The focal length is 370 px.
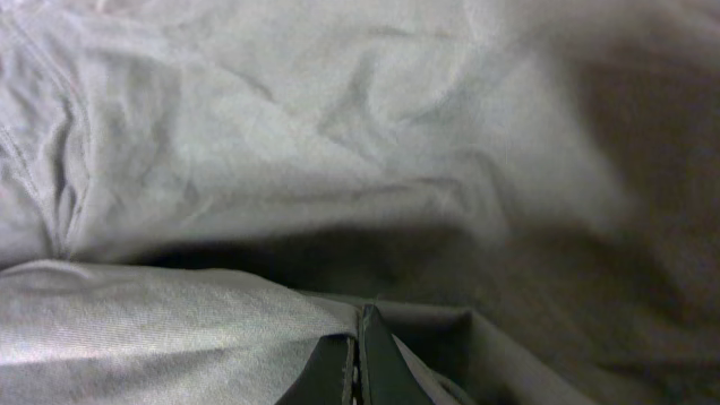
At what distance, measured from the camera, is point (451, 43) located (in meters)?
0.16

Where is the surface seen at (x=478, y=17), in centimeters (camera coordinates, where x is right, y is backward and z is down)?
(5.1, -15.7, -8.0)

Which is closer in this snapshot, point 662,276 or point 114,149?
point 662,276

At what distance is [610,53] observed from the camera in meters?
0.14

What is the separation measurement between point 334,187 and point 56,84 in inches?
6.88

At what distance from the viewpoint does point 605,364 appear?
119mm

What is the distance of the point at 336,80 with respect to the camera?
0.16 meters

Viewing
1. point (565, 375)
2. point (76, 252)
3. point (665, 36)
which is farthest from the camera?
point (76, 252)

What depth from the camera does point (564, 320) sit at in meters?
0.12

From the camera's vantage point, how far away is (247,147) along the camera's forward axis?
165 mm

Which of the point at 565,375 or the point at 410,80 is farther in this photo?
the point at 410,80

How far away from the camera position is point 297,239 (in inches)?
5.93

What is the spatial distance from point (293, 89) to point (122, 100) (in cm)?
9.3

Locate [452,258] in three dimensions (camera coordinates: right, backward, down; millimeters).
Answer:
(35, -138, 21)

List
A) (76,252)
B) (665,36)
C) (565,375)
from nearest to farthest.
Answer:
(565,375) → (665,36) → (76,252)

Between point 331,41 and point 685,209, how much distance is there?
153mm

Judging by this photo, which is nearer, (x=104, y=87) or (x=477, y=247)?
(x=477, y=247)

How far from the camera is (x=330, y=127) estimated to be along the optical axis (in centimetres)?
15.8

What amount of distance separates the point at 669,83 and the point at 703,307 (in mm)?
81

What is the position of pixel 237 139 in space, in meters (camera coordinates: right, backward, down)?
(-0.056, -0.167, -0.029)

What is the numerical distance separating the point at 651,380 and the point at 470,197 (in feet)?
0.26

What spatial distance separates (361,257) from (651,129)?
4.65 inches

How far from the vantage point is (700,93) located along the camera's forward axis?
134 mm
